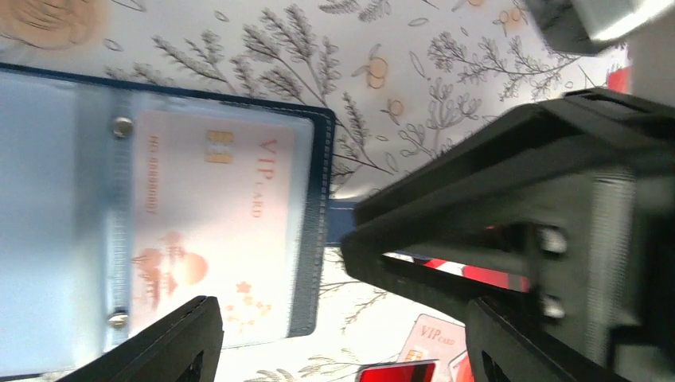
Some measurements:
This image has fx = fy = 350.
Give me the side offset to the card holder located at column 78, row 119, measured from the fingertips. 8.7cm left.
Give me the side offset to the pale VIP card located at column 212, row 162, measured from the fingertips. 4.8cm left.
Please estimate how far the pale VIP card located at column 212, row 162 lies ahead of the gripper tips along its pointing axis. 4.4cm.
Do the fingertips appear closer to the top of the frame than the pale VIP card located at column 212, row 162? No.
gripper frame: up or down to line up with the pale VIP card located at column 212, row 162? Up.
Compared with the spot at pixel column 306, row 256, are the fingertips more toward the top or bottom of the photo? Bottom.
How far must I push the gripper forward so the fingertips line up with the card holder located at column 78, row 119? 3.8cm.
